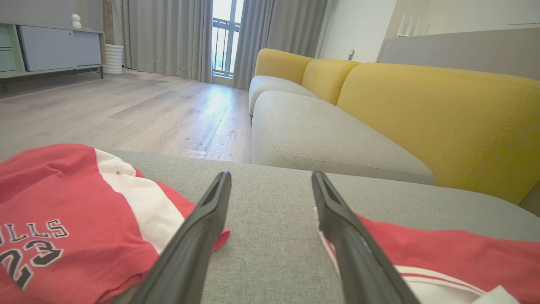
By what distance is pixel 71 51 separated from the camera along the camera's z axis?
1.780 m

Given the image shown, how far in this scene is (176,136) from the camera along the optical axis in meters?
1.306

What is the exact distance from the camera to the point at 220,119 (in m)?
1.795

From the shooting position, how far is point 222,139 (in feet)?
4.630

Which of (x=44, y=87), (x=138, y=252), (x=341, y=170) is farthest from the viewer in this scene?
(x=44, y=87)

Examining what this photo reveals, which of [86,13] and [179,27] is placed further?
[179,27]

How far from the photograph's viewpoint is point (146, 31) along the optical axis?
299.5cm

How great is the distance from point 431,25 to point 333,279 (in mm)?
2095

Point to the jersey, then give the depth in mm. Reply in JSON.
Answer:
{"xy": [443, 257], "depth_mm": 222}

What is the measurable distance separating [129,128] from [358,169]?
1.355m

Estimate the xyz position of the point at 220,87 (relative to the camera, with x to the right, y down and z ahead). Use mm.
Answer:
(-756, -1113, 3116)

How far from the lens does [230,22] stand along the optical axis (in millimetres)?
3217

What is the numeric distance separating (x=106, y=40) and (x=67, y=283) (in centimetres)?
348.7

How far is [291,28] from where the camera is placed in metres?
3.193

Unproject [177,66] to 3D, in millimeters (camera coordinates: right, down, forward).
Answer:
(-1481, -1507, 3264)

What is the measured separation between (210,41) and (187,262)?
3.730 m

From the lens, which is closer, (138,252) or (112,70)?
(138,252)

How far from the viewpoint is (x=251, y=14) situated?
3058 mm
